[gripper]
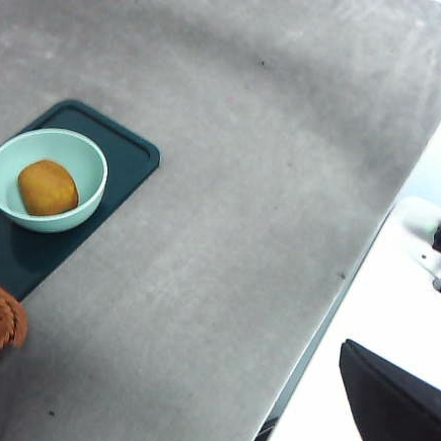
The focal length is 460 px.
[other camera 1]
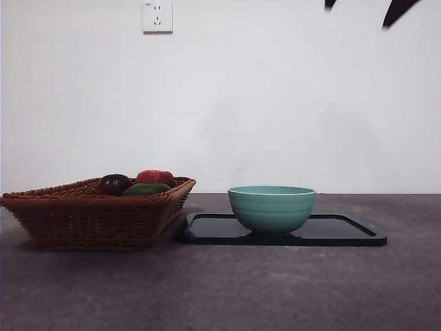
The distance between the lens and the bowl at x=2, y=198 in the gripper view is 0.484 metres.
